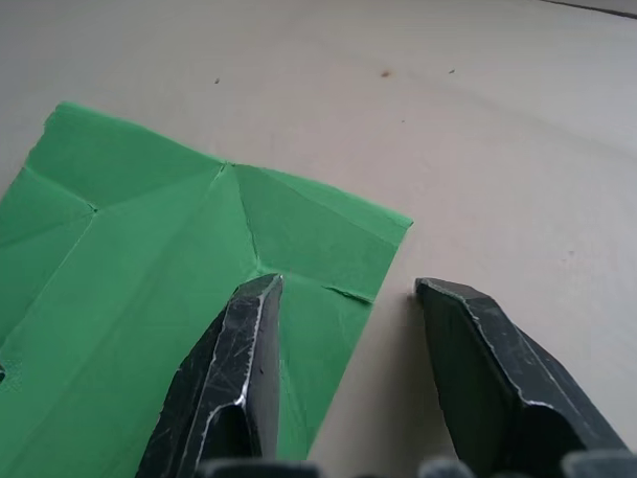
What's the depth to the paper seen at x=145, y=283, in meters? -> 0.122 meters
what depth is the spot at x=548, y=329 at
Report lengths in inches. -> 3.8 inches
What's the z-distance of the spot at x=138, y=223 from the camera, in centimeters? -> 13.5 centimeters
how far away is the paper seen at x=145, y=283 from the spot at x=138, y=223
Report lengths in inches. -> 1.0 inches
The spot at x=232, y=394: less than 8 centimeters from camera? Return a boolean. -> true
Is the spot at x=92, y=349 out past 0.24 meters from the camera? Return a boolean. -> false
